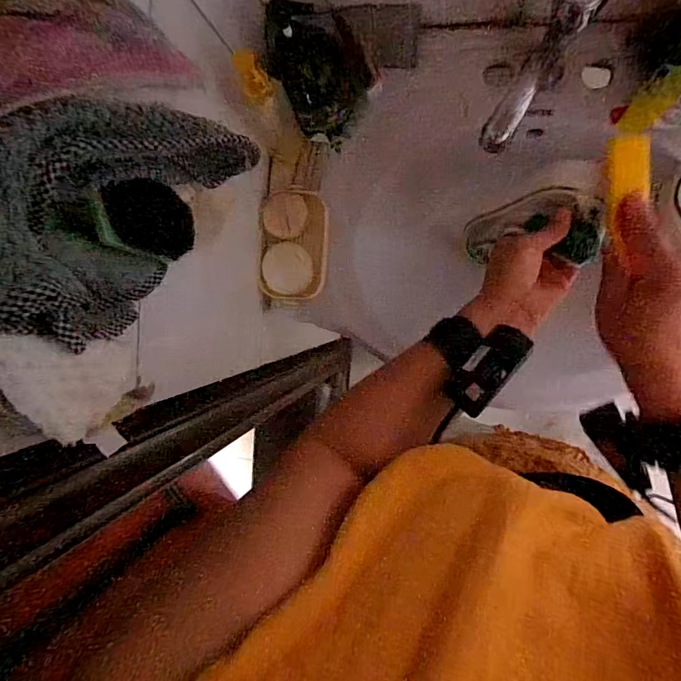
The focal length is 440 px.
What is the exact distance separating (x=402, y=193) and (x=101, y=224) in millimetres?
400

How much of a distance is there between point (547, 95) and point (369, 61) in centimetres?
20.2

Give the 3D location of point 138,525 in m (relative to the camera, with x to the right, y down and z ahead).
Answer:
(-0.172, 0.158, 0.373)

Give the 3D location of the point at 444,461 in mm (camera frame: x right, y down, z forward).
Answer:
(71, 83, 298)

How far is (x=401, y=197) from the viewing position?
0.55 m

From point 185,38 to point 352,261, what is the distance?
278 mm

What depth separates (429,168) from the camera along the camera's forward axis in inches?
21.20

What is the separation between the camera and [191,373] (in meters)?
0.42

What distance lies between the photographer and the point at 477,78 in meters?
0.49

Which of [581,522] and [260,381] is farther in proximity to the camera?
[260,381]

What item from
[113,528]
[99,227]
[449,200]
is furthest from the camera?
[449,200]

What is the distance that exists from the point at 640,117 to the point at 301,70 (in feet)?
1.17

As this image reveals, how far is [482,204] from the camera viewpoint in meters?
0.55

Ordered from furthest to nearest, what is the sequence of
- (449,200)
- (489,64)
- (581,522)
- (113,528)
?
(449,200)
(489,64)
(113,528)
(581,522)

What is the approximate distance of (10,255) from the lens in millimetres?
161

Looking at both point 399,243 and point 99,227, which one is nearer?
point 99,227

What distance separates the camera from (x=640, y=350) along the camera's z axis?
1.101ft

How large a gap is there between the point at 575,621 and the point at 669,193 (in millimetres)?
442

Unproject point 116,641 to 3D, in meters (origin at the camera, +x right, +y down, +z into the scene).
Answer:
(-0.179, 0.240, 0.349)

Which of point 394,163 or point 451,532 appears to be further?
point 394,163

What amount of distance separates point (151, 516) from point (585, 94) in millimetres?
621

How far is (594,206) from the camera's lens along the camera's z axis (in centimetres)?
38.0

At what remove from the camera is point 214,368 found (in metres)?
0.46
